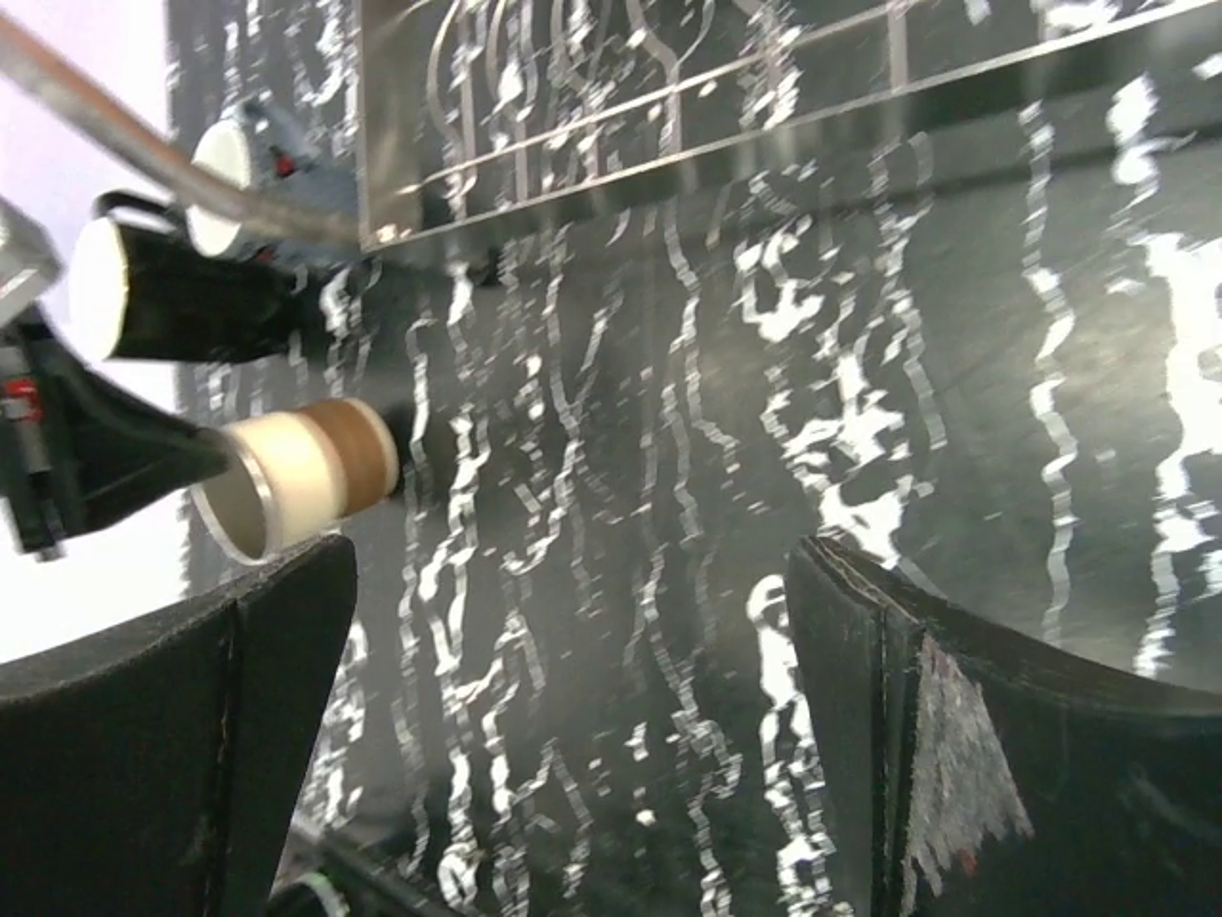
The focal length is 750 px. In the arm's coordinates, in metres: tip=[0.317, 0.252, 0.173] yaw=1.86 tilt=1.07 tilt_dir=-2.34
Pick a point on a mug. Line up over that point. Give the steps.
Mug: at (316, 463)
Where the gripper would land: (873, 508)
Error right in the image ≈ -0.269 m
Error up in the image ≈ 0.014 m
Image right, in the arm's axes = (cos(yaw), sin(yaw)) = (cos(1.86), sin(1.86)) = (-0.285, 0.958)
Image up, in the arm's axes = (-sin(yaw), cos(yaw)) = (-0.958, -0.285)
Move = error right × image right + error up × image up = -0.269 × (-0.285, 0.958) + 0.014 × (-0.958, -0.285) = (0.063, -0.262) m
New position = tip + move = (0.317, 0.252) + (0.063, -0.262) = (0.380, -0.010) m
Distance to move = √(0.063² + (-0.262)²) = 0.269 m
Lined up before the move (within 0.02 m)? 0.269 ≥ 0.02, so no
